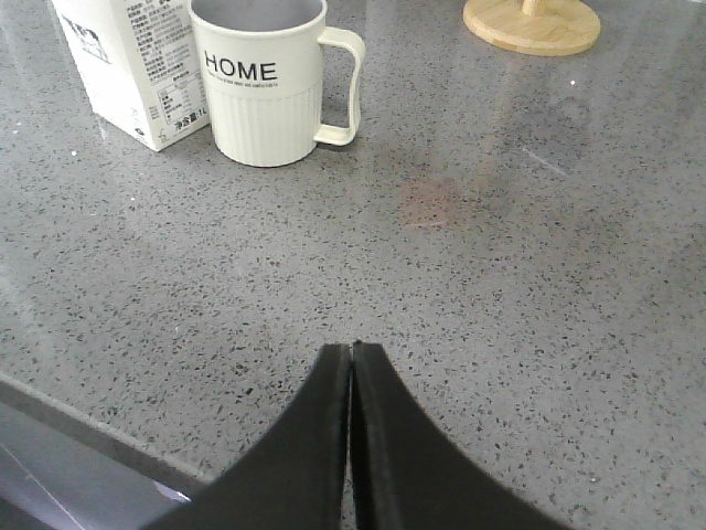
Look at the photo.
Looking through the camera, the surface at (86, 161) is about thirty-six centimetres away.
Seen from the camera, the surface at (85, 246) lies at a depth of thirty-one centimetres.
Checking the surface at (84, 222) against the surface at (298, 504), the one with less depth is the surface at (298, 504).
